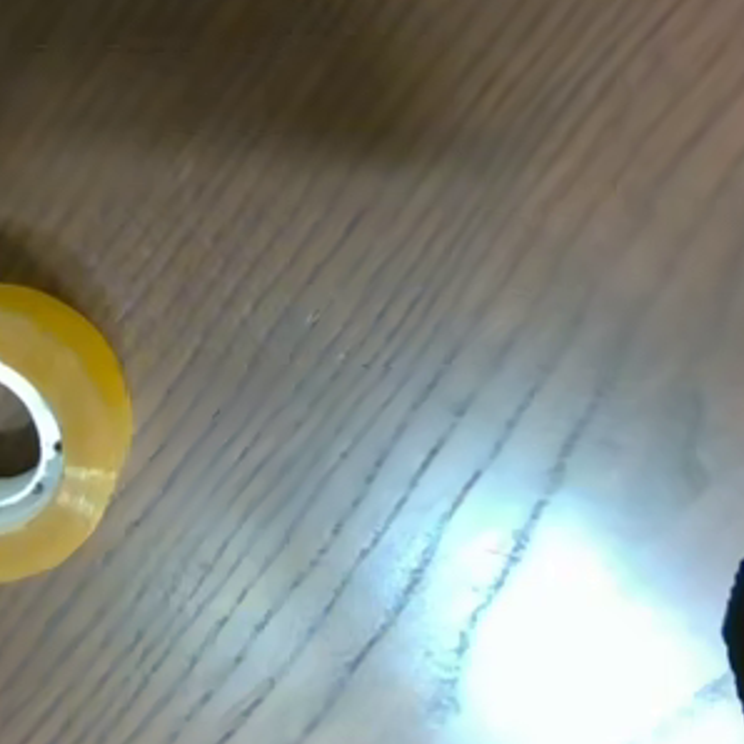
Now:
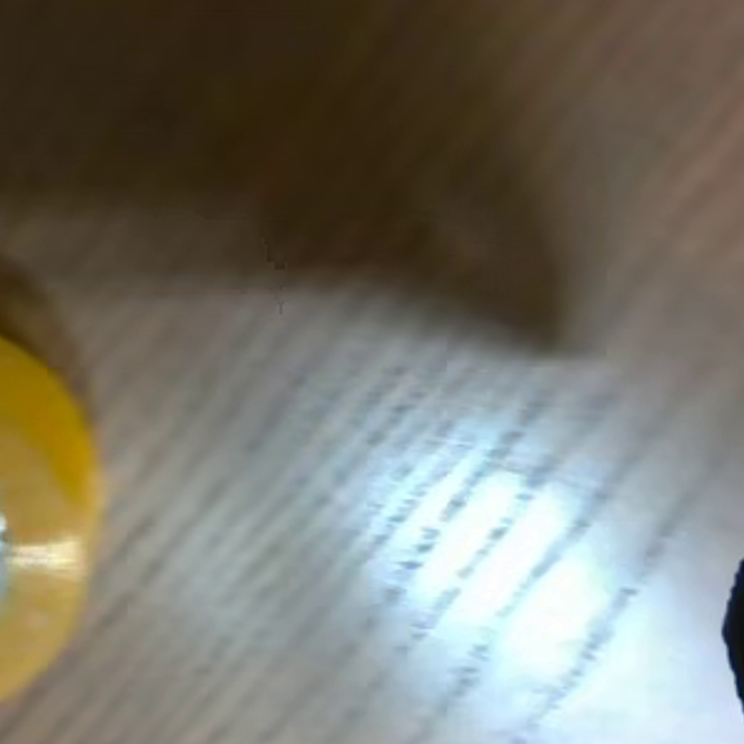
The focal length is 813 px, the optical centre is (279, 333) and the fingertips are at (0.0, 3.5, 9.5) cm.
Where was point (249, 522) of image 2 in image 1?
[242, 442]
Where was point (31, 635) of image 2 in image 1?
[79, 516]
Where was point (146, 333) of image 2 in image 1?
[163, 297]
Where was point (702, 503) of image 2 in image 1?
[593, 425]
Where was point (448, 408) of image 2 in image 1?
[387, 350]
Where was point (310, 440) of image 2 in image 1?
[285, 378]
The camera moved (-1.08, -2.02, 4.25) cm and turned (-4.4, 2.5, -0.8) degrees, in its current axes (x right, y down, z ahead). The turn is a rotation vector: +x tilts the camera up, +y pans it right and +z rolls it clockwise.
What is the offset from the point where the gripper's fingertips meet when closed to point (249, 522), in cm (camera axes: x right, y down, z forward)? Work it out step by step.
In image 1: (242, 442)
Lens distortion: small
With the camera's turn undone = (242, 442) rotated by (4.4, -2.5, 0.8) degrees = (206, 378)
Parallax in y = 378 − 522 = -144 px
Pixels from centre = 378 − 333 = 45 px
Depth = (focal length × move down − pixels from centre × move ahead) ÷ parallax = (813 × (-2.02) − 45 × 4.25) ÷ (-144) = (-1642.26 − 191.25) ÷ (-144) = -1833.51 ÷ (-144) = 12.7 cm
Right of the camera = (x − centre x) × depth ÷ focal length = (249 − 279) × 12.7 ÷ 813 = -0.5 cm
Down from the camera = (y − centre y) × depth ÷ focal length = (522 − 333) × 12.7 ÷ 813 = 3.0 cm
From the fingertips = (right, down, depth) − fingertips = (-0.5, 3.0, 12.7) − (0.0, 3.5, 9.5) = (-0.5, -0.5, 3.2) cm
Between the fingers? no
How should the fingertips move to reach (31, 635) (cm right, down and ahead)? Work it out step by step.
In image 1: (79, 516)
Lens distortion: small
With the camera's turn undone = (79, 516) rotated by (4.4, -2.5, 0.8) degrees = (42, 450)
Parallax in y = 450 − 635 = -185 px
Pixels from centre = 450 − 333 = 117 px
Depth = (focal length × move down − pixels from centre × move ahead) ÷ parallax = (813 × (-2.02) − 117 × 4.25) ÷ (-185) = (-1642.26 − 497.25) ÷ (-185) = -2139.51 ÷ (-185) = 11.6 cm
Right of the camera = (x − centre x) × depth ÷ focal length = (31 − 279) × 11.6 ÷ 813 = -3.5 cm
Down from the camera = (y − centre y) × depth ÷ focal length = (635 − 333) × 11.6 ÷ 813 = 4.3 cm
From the fingertips = (right, down, depth) − fingertips = (-3.5, 4.3, 11.6) − (0.0, 3.5, 9.5) = (-3.5, 0.8, 2.1) cm
Between the fingers? no
